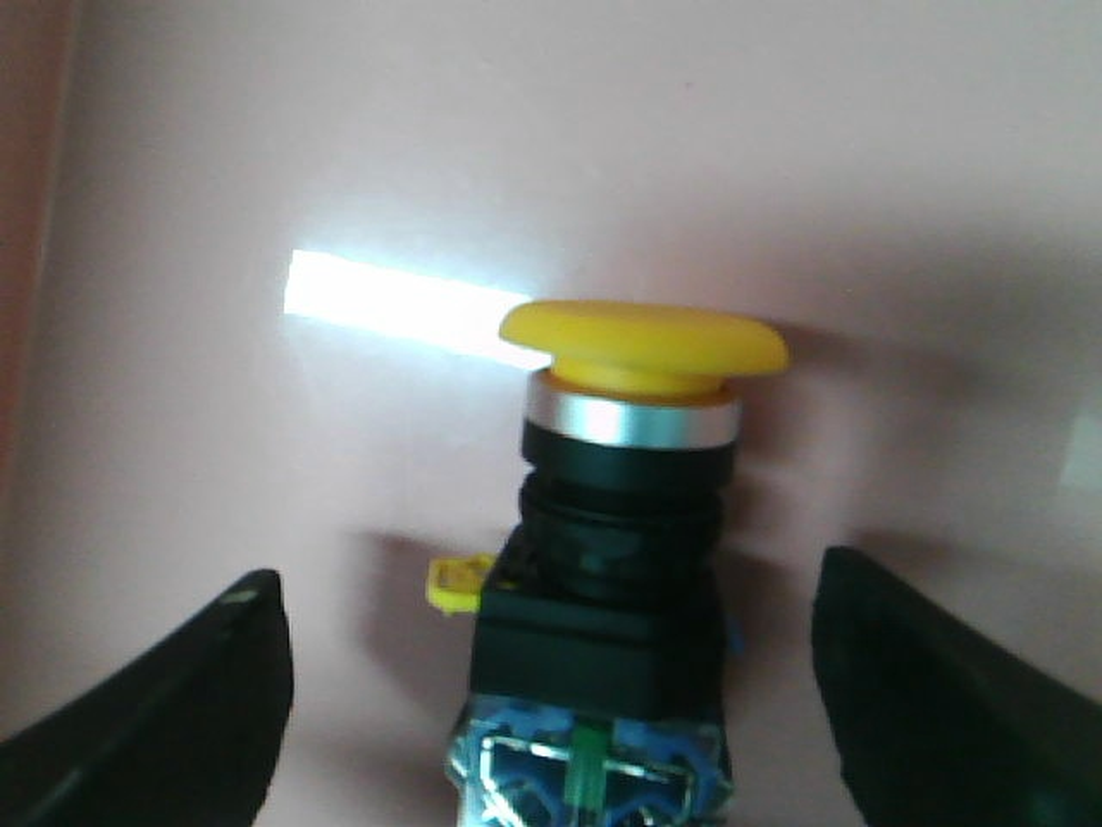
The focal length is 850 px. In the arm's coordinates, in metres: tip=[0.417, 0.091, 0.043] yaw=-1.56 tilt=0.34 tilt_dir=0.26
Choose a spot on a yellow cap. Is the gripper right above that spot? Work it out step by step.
Yellow cap: pixel (613, 348)
Where the gripper would land: (567, 626)
Error right in the picture ~ 0.007 m
Error up in the picture ~ 0.038 m
Picture right, in the arm's axes = (cos(yaw), sin(yaw)) = (cos(-1.56), sin(-1.56)) = (0.011, -1.000)
Picture up, in the arm's axes = (-sin(yaw), cos(yaw)) = (1.000, 0.011)
Move = error right * picture right + error up * picture up = 0.007 * (0.011, -1.000) + 0.038 * (1.000, 0.011) = (0.038, -0.007) m
New position = tip + move = (0.417, 0.091) + (0.038, -0.007) = (0.455, 0.084) m
Distance to move = sqrt(0.038**2 + (-0.007)**2) = 0.039 m
Lined up (within 0.02 m)? 0.039 >= 0.02, so no
